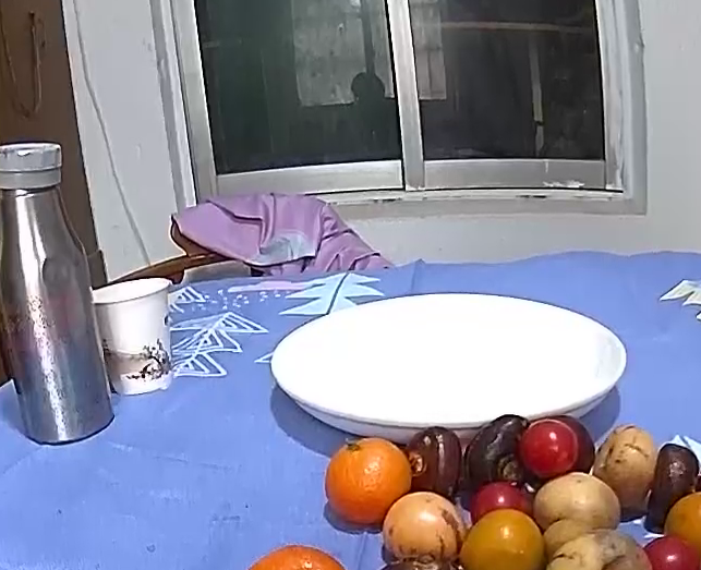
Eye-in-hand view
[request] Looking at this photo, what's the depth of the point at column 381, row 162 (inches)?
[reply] 69.3in.
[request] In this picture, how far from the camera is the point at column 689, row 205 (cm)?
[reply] 160.2cm.
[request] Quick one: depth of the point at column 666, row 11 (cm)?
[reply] 148.0cm.
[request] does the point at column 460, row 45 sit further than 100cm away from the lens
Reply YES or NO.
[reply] YES.
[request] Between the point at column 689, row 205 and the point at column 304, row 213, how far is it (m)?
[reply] 1.006m.
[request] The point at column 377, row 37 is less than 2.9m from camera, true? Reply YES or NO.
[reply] YES.
